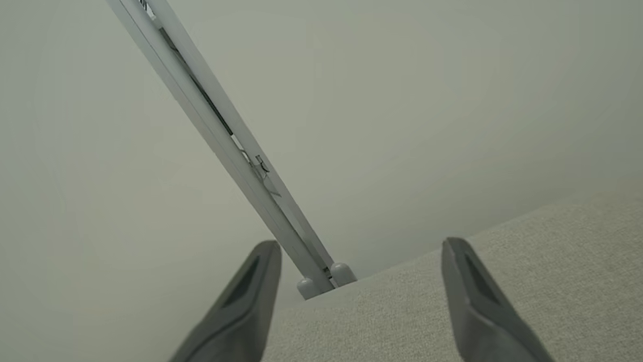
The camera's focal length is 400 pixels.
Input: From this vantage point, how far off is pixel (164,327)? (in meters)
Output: 0.896
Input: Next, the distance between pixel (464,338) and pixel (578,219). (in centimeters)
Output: 37.0
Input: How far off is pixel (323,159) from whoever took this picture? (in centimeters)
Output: 69.7
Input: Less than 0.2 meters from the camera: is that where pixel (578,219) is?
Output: no
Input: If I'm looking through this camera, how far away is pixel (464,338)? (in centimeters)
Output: 8.2
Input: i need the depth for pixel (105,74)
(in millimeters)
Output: 679
